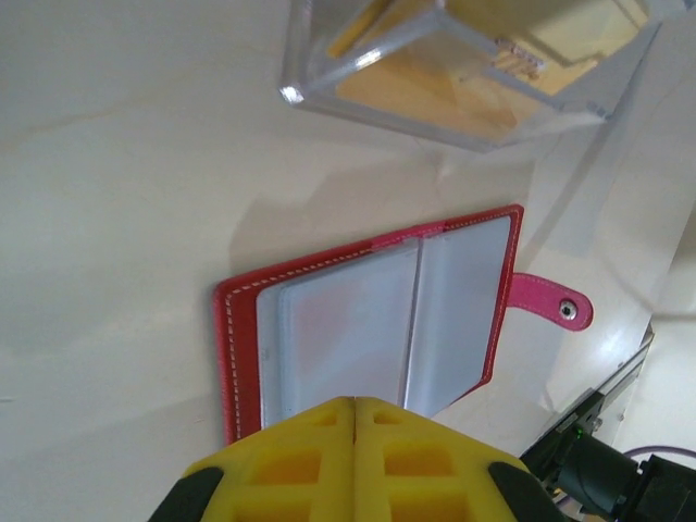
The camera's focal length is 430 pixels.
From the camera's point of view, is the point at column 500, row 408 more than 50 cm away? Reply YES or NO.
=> NO
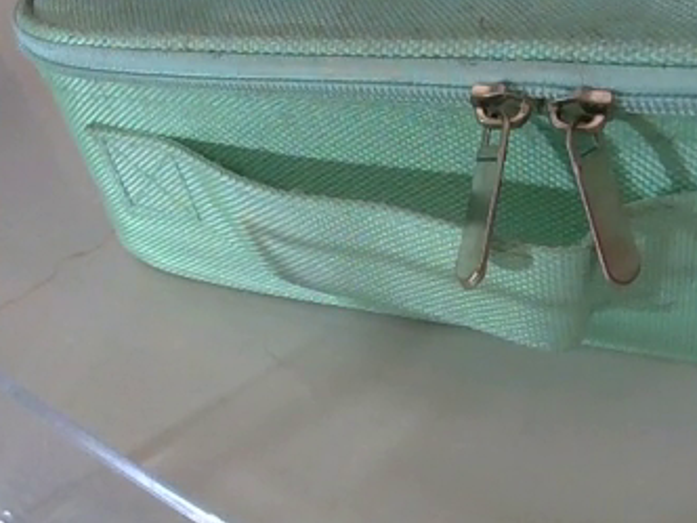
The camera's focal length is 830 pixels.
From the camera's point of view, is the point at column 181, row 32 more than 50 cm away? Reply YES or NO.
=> NO
